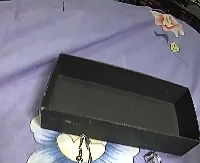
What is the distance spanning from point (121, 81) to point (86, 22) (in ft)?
0.57

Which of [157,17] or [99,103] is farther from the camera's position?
[157,17]

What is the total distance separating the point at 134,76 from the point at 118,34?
0.14m

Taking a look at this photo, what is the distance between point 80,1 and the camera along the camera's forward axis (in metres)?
0.48

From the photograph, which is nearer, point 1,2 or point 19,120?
point 19,120

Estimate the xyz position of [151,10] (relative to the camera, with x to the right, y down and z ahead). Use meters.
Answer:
(0.168, -0.237, 0.587)

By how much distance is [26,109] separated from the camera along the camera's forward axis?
0.23 meters

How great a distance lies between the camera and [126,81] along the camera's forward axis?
0.28m

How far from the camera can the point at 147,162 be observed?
0.713ft

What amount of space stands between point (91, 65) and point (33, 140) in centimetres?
12.4

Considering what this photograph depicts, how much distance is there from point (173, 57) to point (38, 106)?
31.7 centimetres

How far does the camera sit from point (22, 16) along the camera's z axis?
35.4 centimetres

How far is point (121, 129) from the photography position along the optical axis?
204 mm

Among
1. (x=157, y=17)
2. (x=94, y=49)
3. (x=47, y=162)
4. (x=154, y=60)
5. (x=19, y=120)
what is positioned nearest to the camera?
(x=47, y=162)

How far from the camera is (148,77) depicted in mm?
267

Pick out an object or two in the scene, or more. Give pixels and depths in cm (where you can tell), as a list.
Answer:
- thin silver bangle (84, 149)
- open black box (119, 105): 26.9 cm

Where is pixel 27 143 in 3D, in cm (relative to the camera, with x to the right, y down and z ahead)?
(-8.2, 6.8, 19.7)

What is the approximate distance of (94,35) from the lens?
33.9cm
